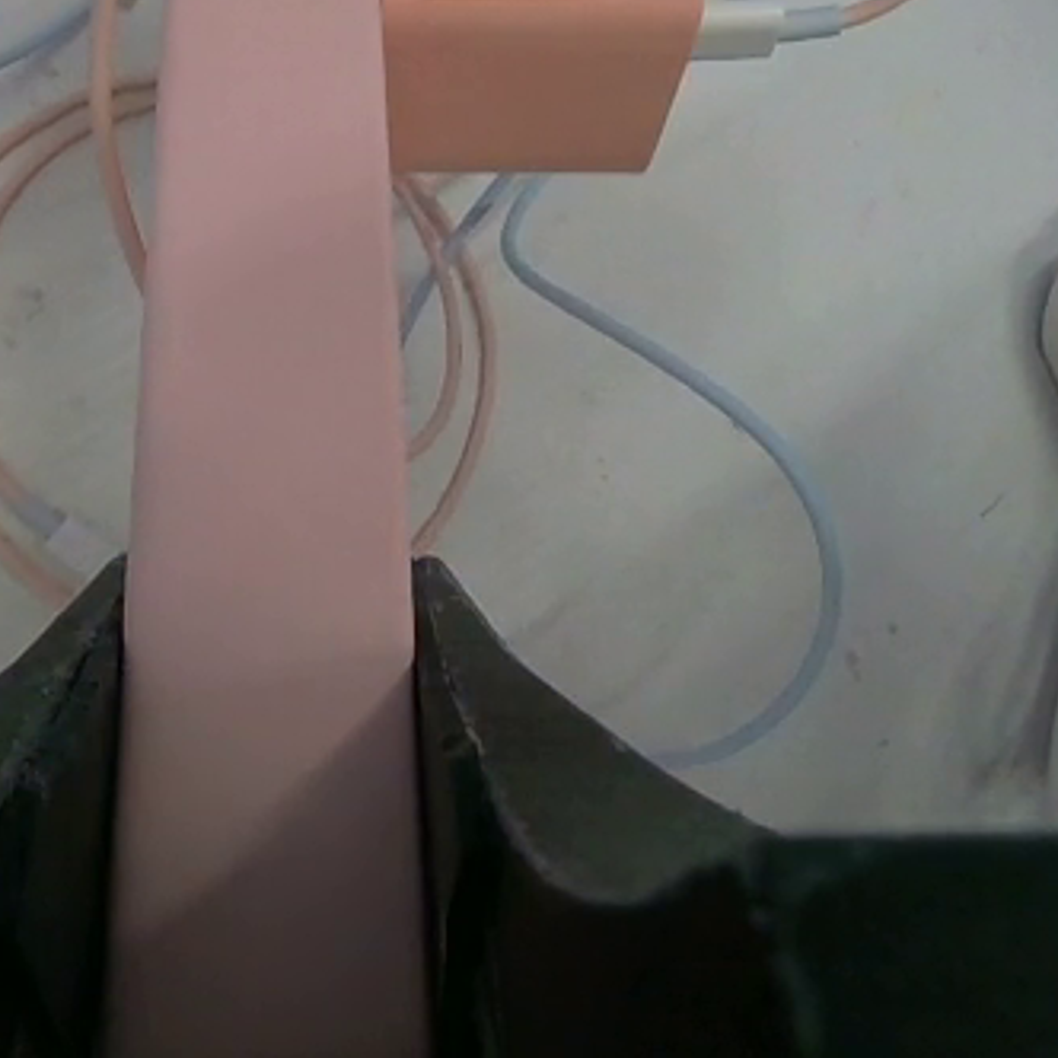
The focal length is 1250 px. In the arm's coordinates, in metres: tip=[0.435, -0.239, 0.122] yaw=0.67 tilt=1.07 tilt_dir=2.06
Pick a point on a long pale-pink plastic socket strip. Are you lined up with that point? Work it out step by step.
Long pale-pink plastic socket strip: at (266, 960)
Spot straight below the gripper: (286, 572)
Offset right in the picture ≈ -0.013 m
Offset up in the picture ≈ -0.032 m
Picture right, in the arm's axes = (cos(yaw), sin(yaw)) = (cos(0.67), sin(0.67)) = (0.784, 0.621)
Picture up, in the arm's axes = (-sin(yaw), cos(yaw)) = (-0.621, 0.784)
Move = offset right × picture right + offset up × picture up = -0.013 × (0.784, 0.621) + (-0.032) × (-0.621, 0.784) = (0.010, -0.033) m
Target = tip + move = (0.435, -0.239) + (0.010, -0.033) = (0.445, -0.272) m
Length of the move = √(0.010² + (-0.033)²) = 0.034 m
Lined up (within 0.02 m)? 0.034 ≥ 0.02, so no
